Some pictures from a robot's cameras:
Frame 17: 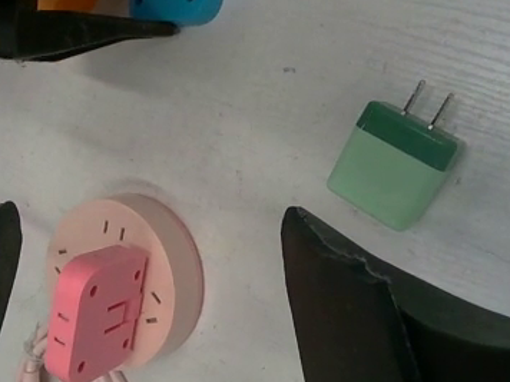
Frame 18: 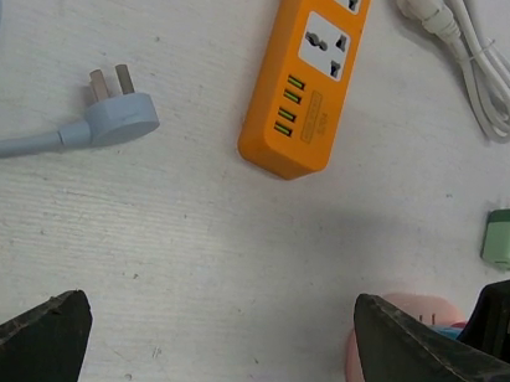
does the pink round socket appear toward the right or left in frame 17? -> Left
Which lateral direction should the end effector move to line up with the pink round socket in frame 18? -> Right
